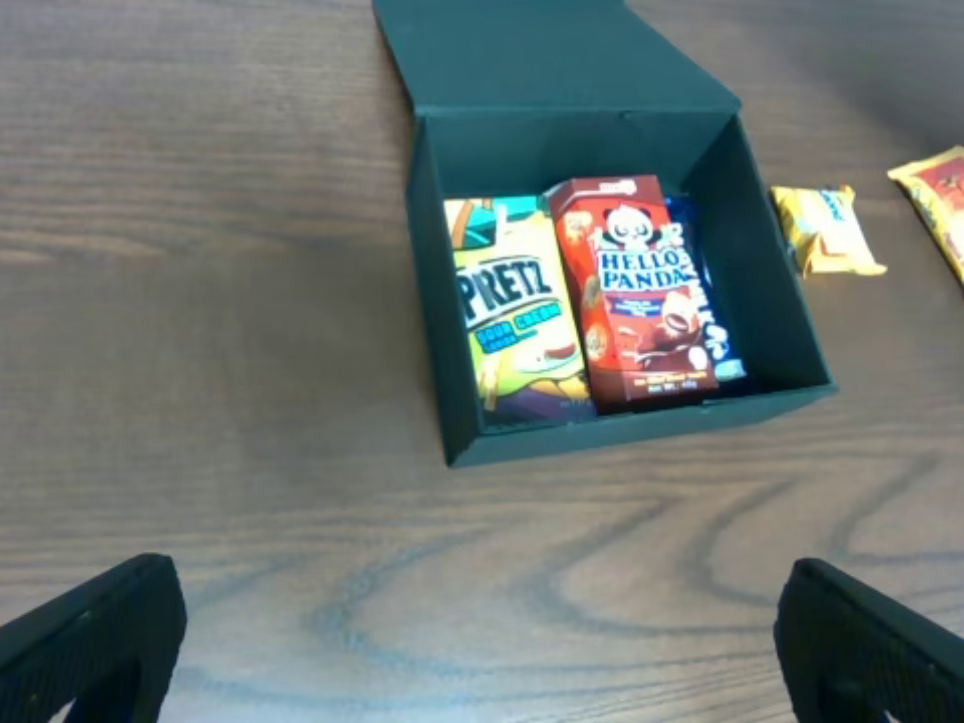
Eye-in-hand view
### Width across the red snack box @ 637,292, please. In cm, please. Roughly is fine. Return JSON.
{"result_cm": 8}

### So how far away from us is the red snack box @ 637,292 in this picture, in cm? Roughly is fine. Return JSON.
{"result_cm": 37}

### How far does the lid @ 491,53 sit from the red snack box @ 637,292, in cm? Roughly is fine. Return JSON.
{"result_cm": 18}

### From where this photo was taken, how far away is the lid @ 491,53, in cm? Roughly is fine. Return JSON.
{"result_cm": 41}

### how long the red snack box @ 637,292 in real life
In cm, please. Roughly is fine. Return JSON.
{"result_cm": 14}

